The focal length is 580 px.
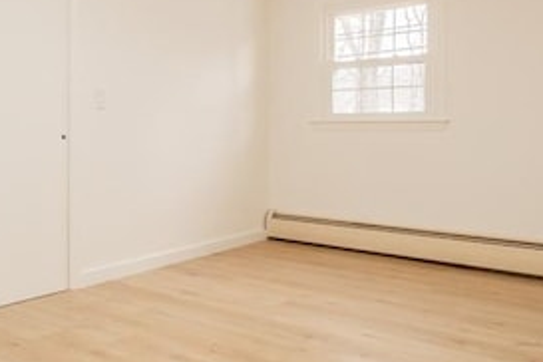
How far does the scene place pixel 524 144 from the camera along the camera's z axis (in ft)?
15.1

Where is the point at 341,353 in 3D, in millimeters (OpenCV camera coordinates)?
(300, 801, 2916)

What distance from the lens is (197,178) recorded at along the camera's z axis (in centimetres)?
488

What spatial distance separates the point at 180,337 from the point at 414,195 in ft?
8.78

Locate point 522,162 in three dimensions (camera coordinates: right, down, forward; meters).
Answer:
(1.76, -0.16, 4.62)

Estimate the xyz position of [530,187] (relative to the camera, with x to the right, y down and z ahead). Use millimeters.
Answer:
(1797, 30, 4600)

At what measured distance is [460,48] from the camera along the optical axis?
478 cm

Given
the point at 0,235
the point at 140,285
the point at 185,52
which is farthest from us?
the point at 185,52

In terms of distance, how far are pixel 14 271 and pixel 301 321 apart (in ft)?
5.63

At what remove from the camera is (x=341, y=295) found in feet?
12.9

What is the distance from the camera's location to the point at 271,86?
572 cm

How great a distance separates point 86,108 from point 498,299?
290 centimetres

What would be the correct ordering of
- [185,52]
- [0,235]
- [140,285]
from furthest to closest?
[185,52] → [140,285] → [0,235]

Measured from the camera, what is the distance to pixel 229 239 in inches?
207

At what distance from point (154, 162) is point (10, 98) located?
135 centimetres

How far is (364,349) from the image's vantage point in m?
2.99

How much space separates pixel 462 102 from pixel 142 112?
8.10 ft

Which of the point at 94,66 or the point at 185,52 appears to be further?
the point at 185,52

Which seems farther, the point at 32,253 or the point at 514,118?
the point at 514,118

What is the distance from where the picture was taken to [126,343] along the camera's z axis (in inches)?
113

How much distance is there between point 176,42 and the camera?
4567mm

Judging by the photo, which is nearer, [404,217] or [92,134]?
[92,134]

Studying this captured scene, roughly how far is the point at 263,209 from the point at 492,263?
202 cm
